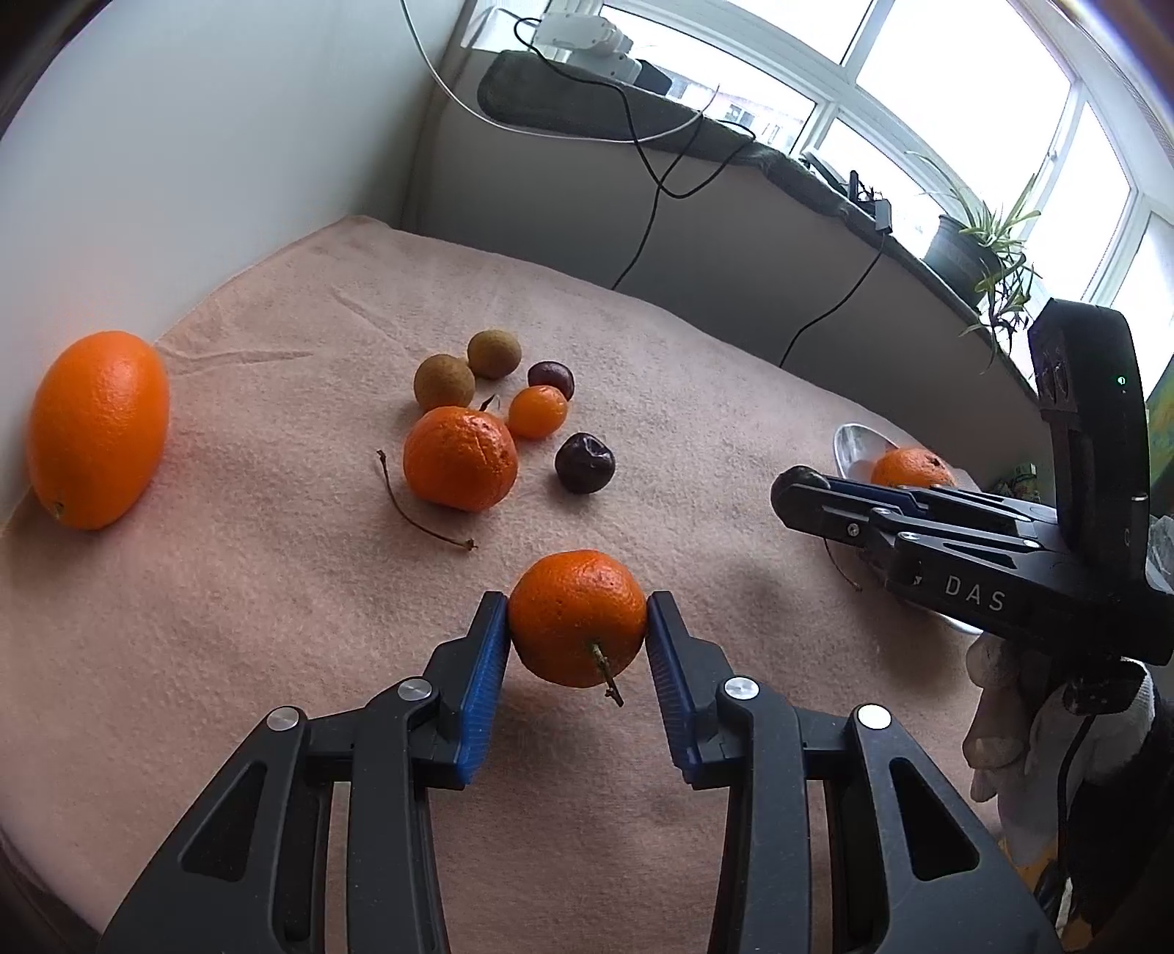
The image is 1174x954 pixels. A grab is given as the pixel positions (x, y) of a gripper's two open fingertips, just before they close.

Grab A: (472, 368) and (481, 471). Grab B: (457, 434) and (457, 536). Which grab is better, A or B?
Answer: B

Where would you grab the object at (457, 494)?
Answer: [[351, 459], [563, 503]]

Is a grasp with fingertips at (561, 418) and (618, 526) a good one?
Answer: No

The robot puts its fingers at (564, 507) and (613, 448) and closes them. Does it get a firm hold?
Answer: Yes

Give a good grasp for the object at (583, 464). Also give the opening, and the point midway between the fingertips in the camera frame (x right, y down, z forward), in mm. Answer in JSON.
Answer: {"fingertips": [[533, 445], [631, 494]], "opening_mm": 46, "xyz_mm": [2, -8, 191]}

